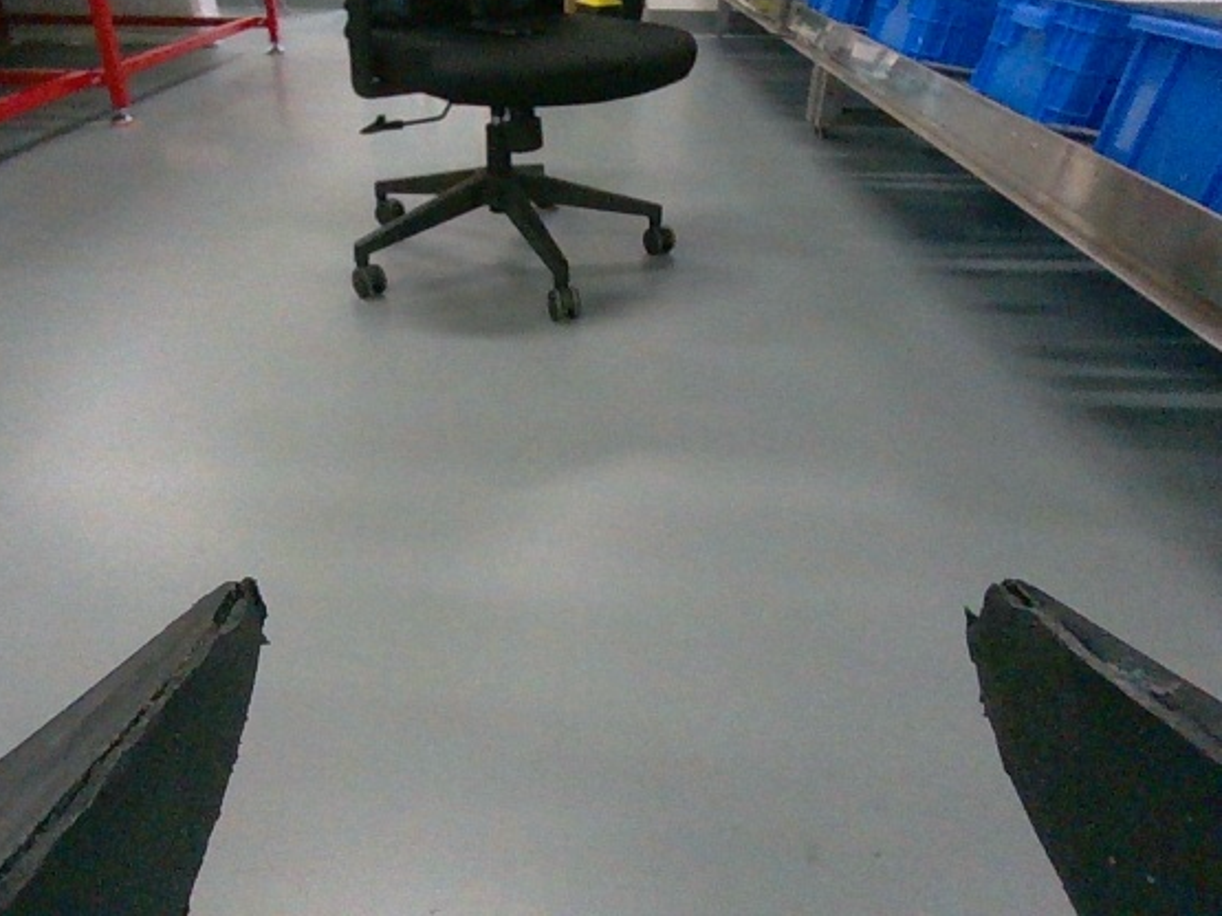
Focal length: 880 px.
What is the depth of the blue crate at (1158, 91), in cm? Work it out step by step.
Actual span ≈ 18.0 cm
Edges: (1158, 16), (1158, 179)
Span in the image = 179 - 16 = 163 px
Distance = focal length · actual span / span in the image = 880 · 18.0 / 163 = 97.2 cm
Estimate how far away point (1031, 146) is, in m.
1.171
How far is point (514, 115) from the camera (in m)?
1.548
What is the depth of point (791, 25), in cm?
232.1
